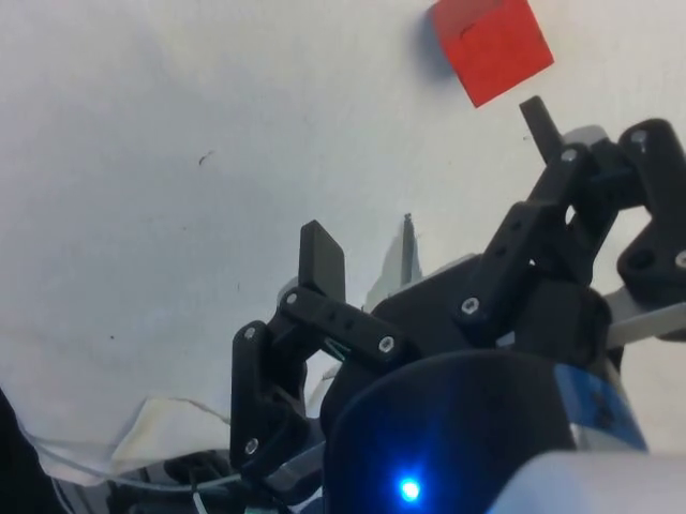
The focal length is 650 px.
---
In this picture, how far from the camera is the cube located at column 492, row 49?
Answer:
36.2cm.
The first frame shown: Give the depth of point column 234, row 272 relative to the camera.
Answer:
53.9cm.
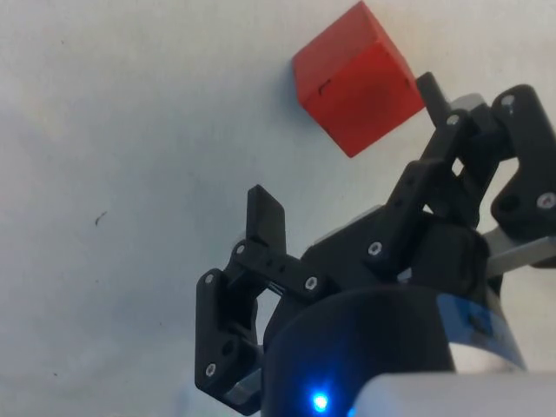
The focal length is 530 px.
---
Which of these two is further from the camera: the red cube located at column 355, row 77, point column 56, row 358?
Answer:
Point column 56, row 358.
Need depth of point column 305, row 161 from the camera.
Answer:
35.6cm.
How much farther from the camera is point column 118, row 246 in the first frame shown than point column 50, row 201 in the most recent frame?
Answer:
14.6cm.
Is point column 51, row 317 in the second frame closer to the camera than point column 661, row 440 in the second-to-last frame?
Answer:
Yes.
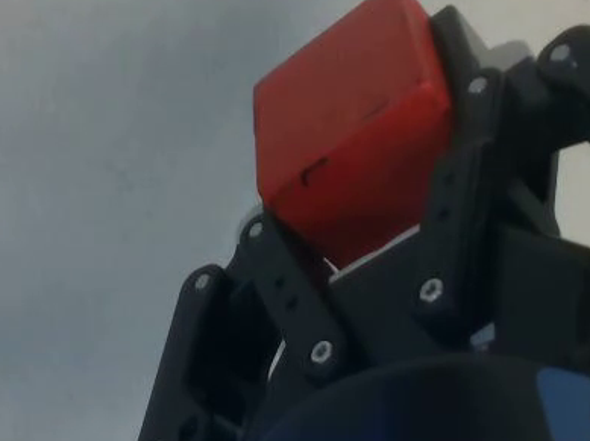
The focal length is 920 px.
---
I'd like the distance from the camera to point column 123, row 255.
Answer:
43.9cm.
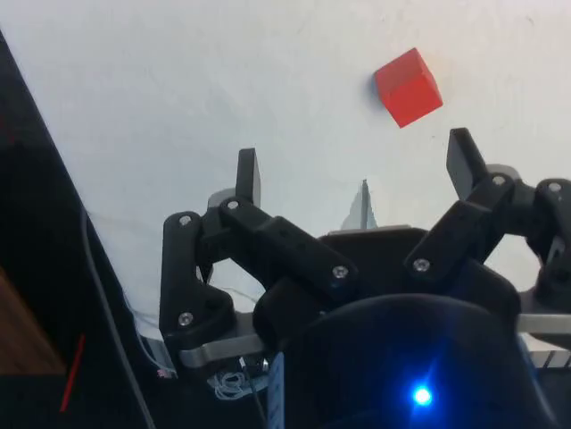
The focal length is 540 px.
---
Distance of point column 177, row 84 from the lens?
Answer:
60.4cm.
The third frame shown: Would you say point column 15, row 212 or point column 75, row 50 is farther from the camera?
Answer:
Point column 15, row 212.
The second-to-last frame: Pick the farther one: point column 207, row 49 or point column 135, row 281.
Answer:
Point column 135, row 281.
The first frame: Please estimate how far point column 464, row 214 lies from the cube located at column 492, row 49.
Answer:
16.2cm.
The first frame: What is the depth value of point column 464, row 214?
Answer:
50.3cm.
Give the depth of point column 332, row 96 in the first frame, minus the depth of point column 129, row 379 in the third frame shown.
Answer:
-6.9cm.
